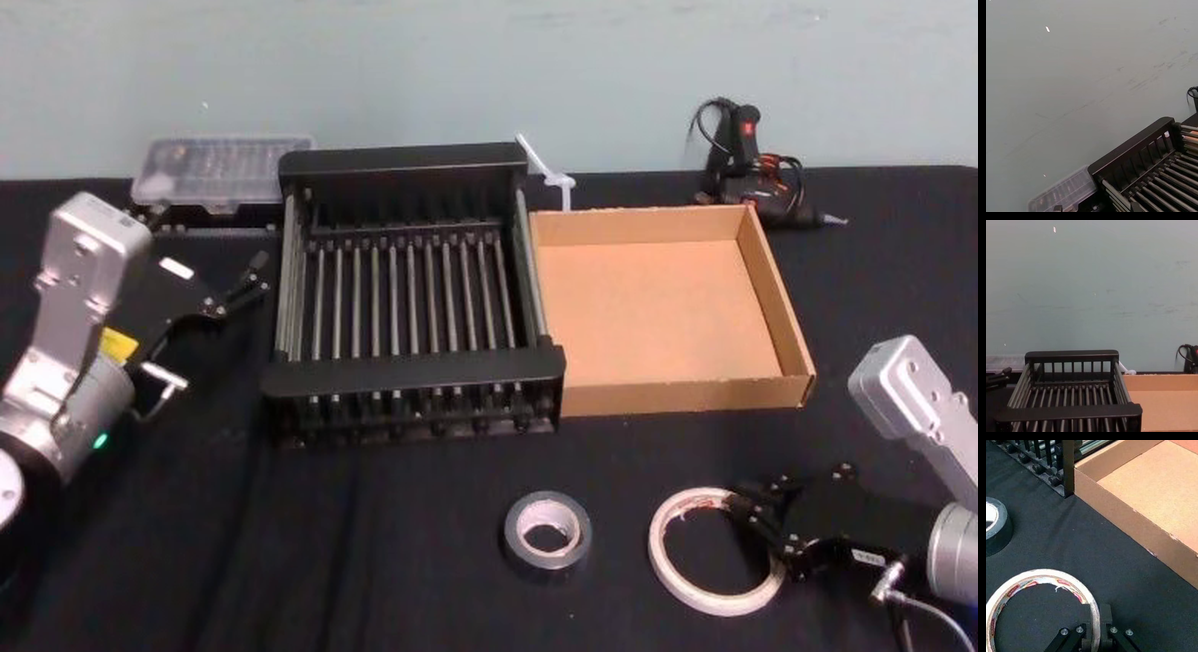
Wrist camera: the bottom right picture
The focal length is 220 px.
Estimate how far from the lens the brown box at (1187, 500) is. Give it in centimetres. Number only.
26.8
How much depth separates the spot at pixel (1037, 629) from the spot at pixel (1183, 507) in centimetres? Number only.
8.6
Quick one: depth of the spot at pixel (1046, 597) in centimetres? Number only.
19.0
